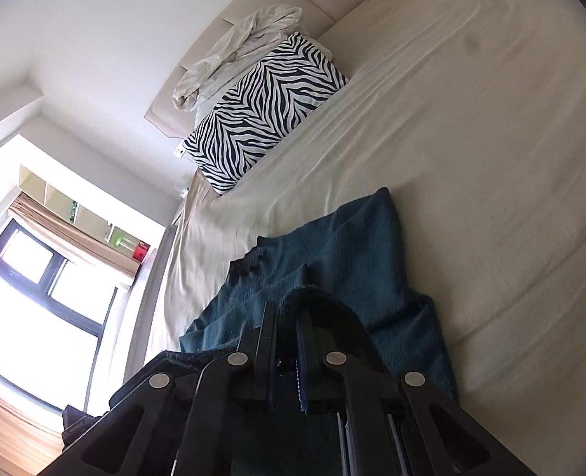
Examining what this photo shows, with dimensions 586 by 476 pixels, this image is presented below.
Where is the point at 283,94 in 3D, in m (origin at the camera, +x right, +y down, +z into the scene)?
(-0.026, -0.420, 0.664)

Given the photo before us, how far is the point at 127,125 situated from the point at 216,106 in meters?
1.502

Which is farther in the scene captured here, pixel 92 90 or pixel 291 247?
pixel 92 90

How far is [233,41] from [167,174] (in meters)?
1.649

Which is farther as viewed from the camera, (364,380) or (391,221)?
(391,221)

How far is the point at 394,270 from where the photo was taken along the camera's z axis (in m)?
0.232

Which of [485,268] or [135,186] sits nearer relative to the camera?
[485,268]

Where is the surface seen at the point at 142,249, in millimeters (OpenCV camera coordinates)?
(-1476, 111, 2205)

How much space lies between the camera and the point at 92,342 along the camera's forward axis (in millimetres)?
1712

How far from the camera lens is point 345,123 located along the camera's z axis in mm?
464

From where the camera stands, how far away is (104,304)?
1.989m

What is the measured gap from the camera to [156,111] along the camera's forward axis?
5.013ft

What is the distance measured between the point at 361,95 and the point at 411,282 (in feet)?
1.411

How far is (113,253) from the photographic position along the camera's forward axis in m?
2.082

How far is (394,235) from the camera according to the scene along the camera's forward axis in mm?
254

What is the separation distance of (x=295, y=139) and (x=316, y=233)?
1.196ft

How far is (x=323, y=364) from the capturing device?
7.6 cm
